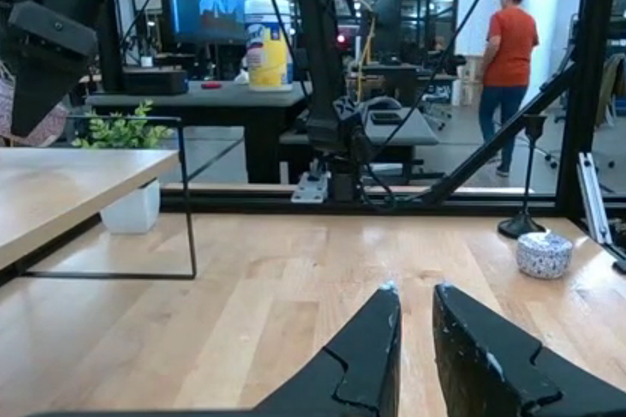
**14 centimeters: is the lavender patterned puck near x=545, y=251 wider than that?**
no

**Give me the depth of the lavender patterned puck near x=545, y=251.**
about 559 millimeters

